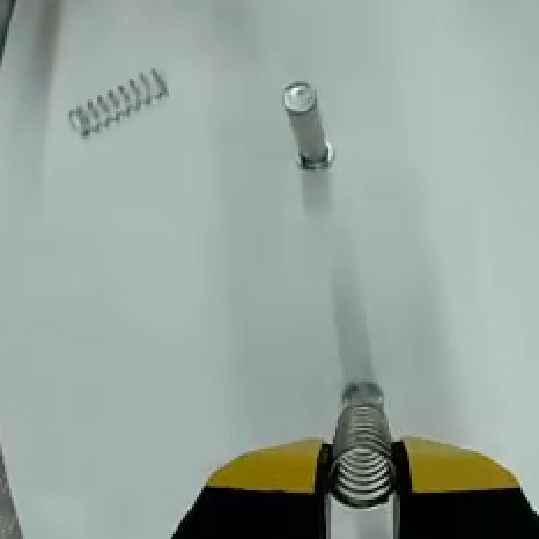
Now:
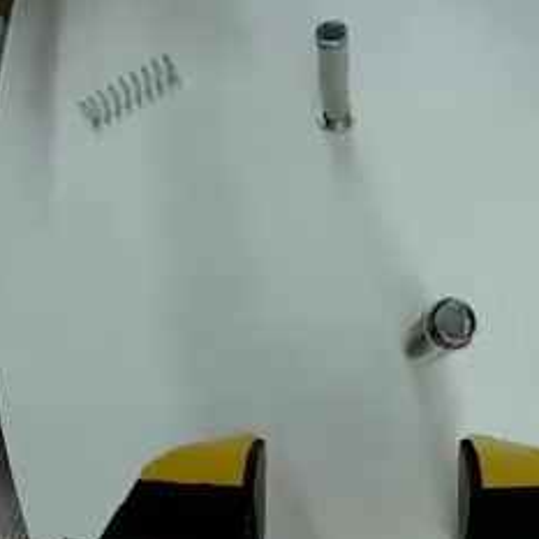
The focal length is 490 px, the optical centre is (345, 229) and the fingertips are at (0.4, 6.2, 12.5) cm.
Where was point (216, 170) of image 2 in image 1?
[195, 196]
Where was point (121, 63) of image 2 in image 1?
[113, 73]
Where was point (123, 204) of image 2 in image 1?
[107, 220]
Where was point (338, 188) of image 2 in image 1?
[310, 224]
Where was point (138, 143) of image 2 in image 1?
[125, 156]
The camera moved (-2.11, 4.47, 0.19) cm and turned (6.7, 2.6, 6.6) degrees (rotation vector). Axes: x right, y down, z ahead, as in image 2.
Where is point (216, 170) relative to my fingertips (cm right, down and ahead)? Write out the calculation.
Match in image 1: (195, 196)
Lens distortion: small
Corrected for the turn = (195, 196) rotated by (-6.7, -2.6, -6.6) degrees = (171, 272)
Disparity in y = 272 − 170 = 102 px
Pixels from centre = 272 − 229 = 43 px
Depth = (focal length × move down − pixels from centre × move ahead) / disparity = (490 × 4.47 − 43 × 0.19) / 102 = (2190.3 − 8.17) / 102 = 2182.13 / 102 = 21.4 cm
Right of the camera ≈ -5.8 cm
Down from the camera ≈ -2.7 cm
Offset = (right, down, depth) − fingertips = (-5.8, -2.7, 21.4) − (0.4, 6.2, 12.5) = (-6.2, -8.9, 8.9) cm
Is that point where the fingertips would close? no
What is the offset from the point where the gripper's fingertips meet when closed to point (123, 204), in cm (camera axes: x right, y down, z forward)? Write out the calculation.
Match in image 1: (107, 220)
Lens distortion: significant, but it mostly cancels in the depth
Corrected for the turn = (107, 220) rotated by (-6.7, -2.6, -6.6) degrees = (81, 308)
Disparity in y = 308 − 204 = 104 px
Pixels from centre = 308 − 229 = 79 px
Depth = (focal length × move down − pixels from centre × move ahead) / disparity = (490 × 4.47 − 79 × 0.19) / 104 = (2190.3 − 15.01) / 104 = 2175.29 / 104 = 20.9 cm
Right of the camera ≈ -10.2 cm
Down from the camera ≈ -1.1 cm
Offset = (right, down, depth) − fingertips = (-10.2, -1.1, 20.9) − (0.4, 6.2, 12.5) = (-10.6, -7.3, 8.4) cm
Is that point where the fingertips would close? no
